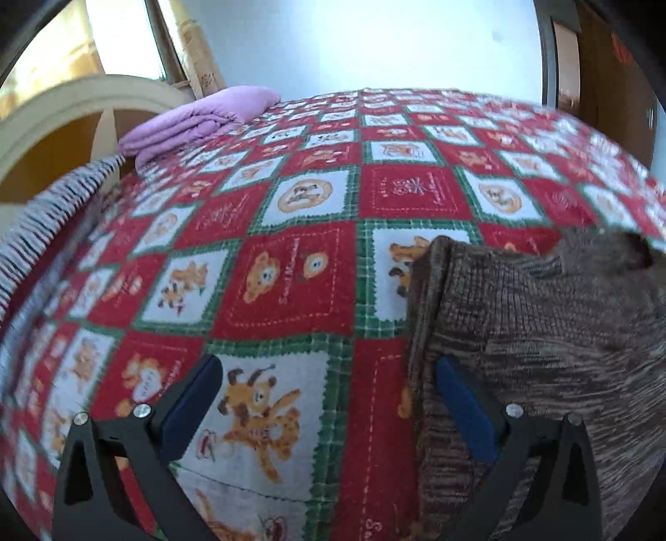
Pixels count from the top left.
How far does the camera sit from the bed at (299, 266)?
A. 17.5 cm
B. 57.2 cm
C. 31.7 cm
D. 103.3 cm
A
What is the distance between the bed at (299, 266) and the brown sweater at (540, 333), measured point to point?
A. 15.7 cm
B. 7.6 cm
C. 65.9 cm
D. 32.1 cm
A
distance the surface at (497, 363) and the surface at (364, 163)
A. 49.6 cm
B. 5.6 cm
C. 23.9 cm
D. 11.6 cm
C
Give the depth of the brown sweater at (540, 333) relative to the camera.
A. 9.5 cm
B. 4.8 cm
A
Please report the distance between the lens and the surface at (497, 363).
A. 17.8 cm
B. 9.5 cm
B
